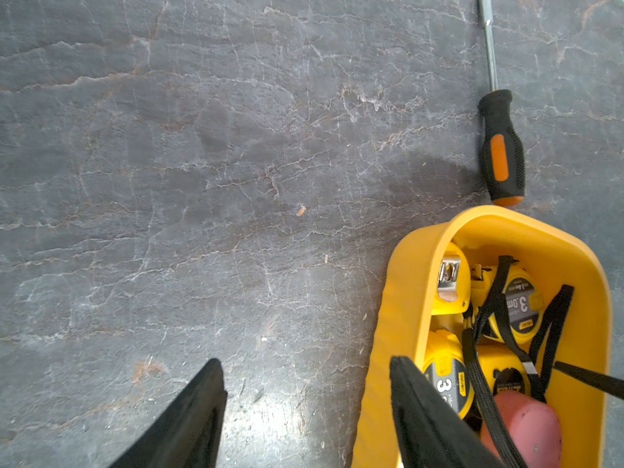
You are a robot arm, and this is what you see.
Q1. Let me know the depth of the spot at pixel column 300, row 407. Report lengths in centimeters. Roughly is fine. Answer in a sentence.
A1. The distance between the lens and the spot at pixel column 300, row 407 is 19 cm.

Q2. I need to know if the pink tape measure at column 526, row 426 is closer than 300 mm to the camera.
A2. Yes.

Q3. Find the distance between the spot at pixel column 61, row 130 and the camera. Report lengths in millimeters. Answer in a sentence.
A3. Relative to the camera, the spot at pixel column 61, row 130 sits at a depth of 152 mm.

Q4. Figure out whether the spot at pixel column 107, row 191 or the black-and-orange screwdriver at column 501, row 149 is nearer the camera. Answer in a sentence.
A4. Between the spot at pixel column 107, row 191 and the black-and-orange screwdriver at column 501, row 149, the nearer to the camera turns out to be the spot at pixel column 107, row 191.

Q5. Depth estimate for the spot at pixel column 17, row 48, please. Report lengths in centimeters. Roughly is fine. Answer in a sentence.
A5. The spot at pixel column 17, row 48 sits 15 cm from the camera.

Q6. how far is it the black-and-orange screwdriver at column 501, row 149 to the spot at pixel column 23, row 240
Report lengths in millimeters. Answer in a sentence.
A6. The segment joining the black-and-orange screwdriver at column 501, row 149 and the spot at pixel column 23, row 240 has a length of 345 mm.

